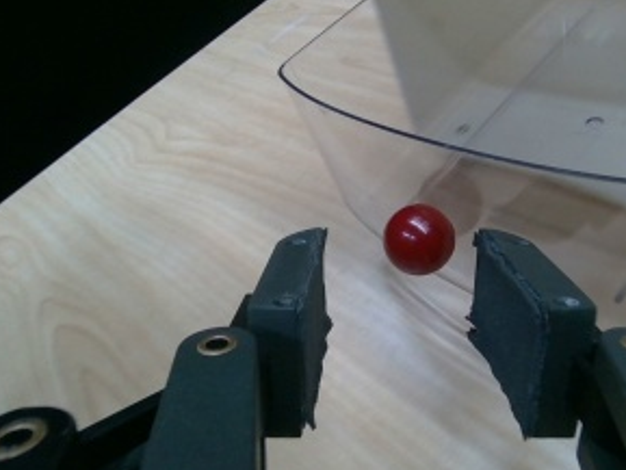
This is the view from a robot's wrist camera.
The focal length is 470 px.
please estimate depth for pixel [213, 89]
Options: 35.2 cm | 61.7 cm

35.2 cm

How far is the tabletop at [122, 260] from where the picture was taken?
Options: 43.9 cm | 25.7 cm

25.7 cm

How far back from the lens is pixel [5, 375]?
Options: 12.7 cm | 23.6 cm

23.6 cm

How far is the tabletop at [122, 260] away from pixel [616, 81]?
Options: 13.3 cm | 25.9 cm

25.9 cm

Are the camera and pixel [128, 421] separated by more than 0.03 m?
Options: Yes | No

Yes

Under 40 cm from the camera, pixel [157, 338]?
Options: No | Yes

Yes

